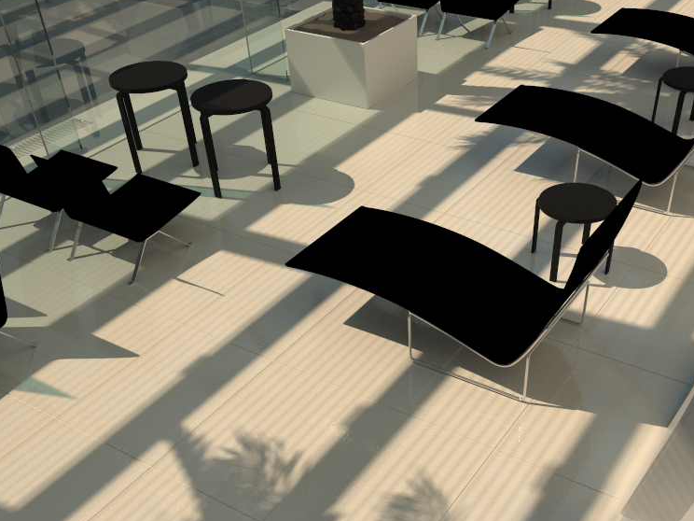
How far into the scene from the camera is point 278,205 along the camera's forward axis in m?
7.25

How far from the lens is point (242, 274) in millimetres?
6360

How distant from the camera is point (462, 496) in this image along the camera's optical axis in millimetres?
4287

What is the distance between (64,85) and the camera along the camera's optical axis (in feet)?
26.0

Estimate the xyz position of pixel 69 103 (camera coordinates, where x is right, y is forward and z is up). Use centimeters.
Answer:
(-250, 799, 138)

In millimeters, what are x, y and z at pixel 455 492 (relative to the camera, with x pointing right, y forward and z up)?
(594, 4311, -1260)

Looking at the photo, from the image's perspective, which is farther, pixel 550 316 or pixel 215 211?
pixel 215 211

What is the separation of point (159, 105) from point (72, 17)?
50.3 inches

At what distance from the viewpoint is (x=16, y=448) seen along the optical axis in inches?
192

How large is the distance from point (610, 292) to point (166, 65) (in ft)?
14.9

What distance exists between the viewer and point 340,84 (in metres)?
8.96

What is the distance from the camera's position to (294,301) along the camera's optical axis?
601 centimetres

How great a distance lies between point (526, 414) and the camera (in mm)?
4810

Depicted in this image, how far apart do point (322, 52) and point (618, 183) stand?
11.2ft

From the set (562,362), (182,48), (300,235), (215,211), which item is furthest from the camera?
(182,48)

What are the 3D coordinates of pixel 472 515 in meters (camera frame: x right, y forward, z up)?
(0.67, 4.16, -1.35)

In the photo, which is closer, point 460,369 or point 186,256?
point 460,369

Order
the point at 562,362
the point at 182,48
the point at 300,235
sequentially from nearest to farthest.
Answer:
the point at 562,362 < the point at 300,235 < the point at 182,48

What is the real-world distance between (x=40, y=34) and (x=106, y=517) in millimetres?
4306

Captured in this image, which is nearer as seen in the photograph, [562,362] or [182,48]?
[562,362]

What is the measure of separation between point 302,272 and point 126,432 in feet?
6.46

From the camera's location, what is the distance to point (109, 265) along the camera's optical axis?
6586 mm

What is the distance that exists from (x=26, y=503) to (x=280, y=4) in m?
7.05
